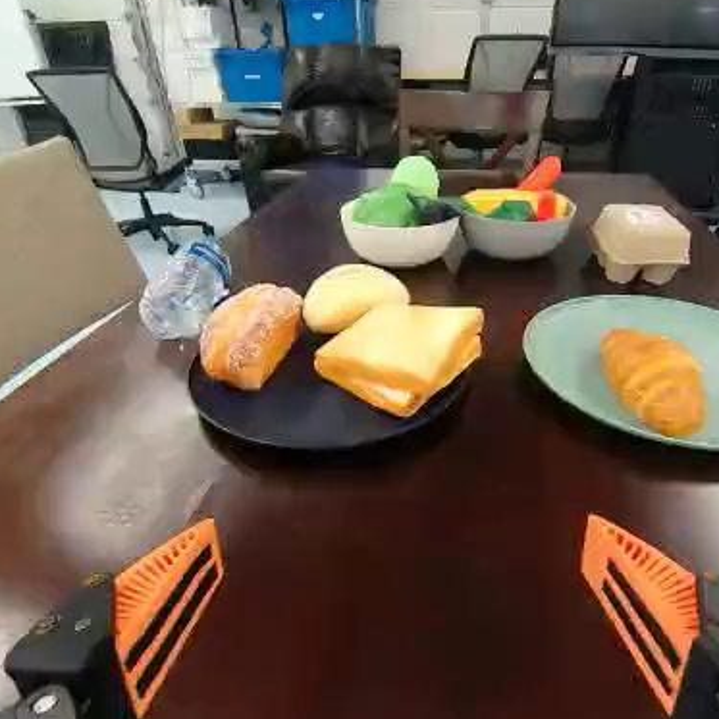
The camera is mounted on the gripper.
Of the green plate seen at (567,355) and the croissant seen at (654,382), the one nearer the lens is the croissant.
A gripper closing on the croissant seen at (654,382) needs an opening of about 2.6 inches.
